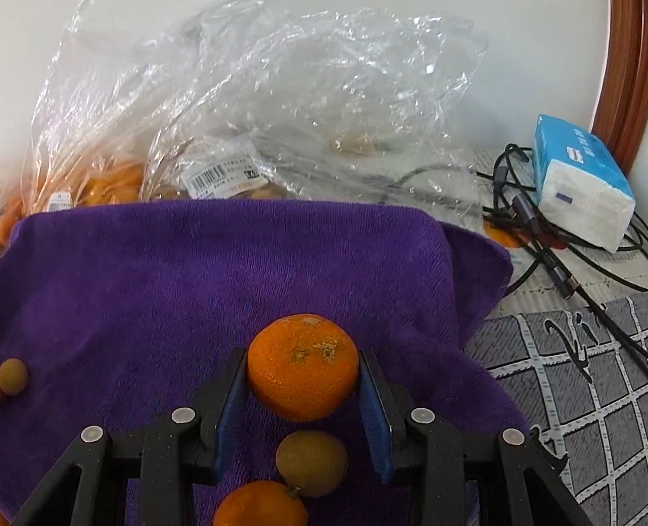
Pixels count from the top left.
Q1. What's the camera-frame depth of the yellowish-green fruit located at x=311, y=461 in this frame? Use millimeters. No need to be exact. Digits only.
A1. 89

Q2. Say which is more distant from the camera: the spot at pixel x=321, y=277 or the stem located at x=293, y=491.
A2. spot at pixel x=321, y=277

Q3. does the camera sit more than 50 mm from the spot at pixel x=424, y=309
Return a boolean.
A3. True

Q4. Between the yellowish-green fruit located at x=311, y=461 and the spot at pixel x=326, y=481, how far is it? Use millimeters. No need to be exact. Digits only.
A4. 9

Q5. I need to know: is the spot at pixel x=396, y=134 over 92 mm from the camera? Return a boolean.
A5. True

